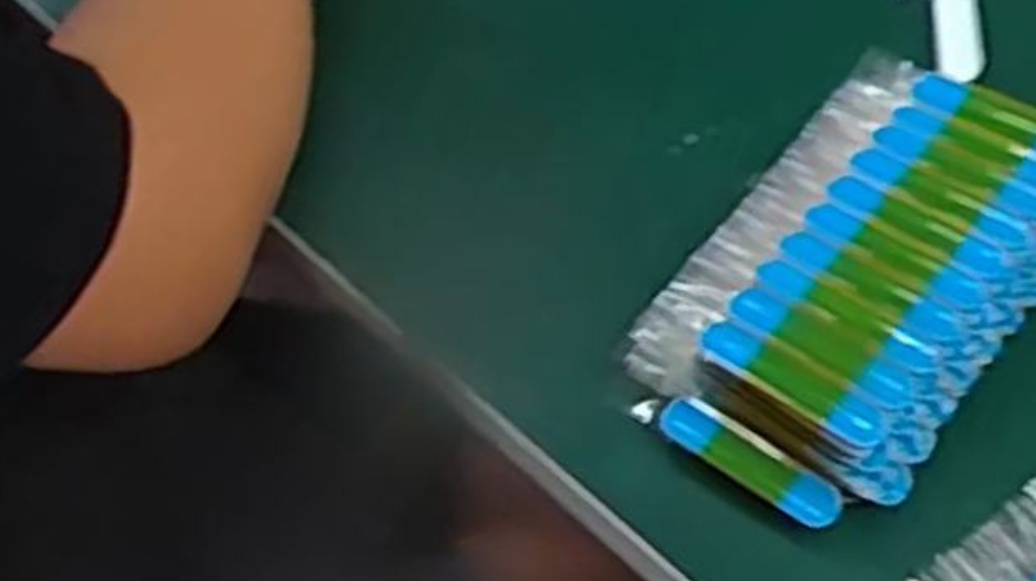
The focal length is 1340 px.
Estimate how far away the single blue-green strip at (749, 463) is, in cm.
42.3
